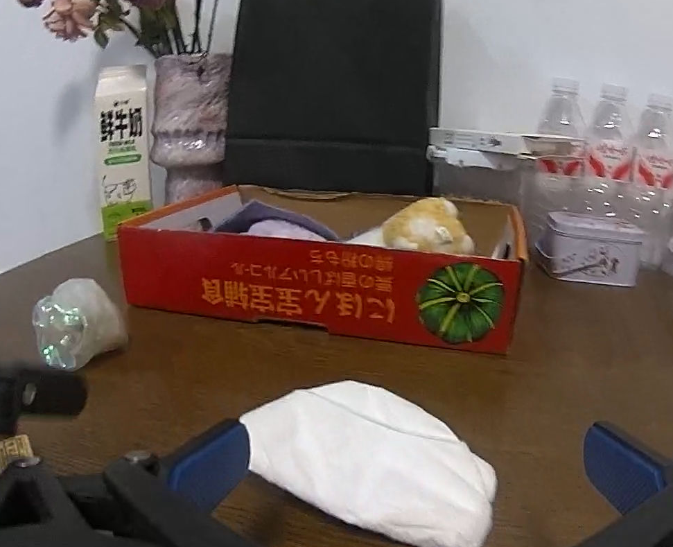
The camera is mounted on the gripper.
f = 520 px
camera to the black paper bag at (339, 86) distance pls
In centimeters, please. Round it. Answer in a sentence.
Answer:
Looking through the camera, the black paper bag at (339, 86) is about 57 centimeters away.
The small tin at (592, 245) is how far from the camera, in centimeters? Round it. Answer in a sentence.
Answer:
From the viewpoint of this photo, the small tin at (592, 245) is 50 centimeters away.
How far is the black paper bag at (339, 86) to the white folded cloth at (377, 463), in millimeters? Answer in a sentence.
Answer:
As the crow flies, the black paper bag at (339, 86) to the white folded cloth at (377, 463) is 468 millimeters.
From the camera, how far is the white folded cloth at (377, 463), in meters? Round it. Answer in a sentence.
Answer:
The z-distance from the camera to the white folded cloth at (377, 463) is 0.20 meters.
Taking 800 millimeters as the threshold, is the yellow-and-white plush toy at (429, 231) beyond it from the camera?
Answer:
no
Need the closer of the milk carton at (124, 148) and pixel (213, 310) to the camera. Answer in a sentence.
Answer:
Comparing how far the milk carton at (124, 148) and pixel (213, 310) are from the camera, the nearer is pixel (213, 310).
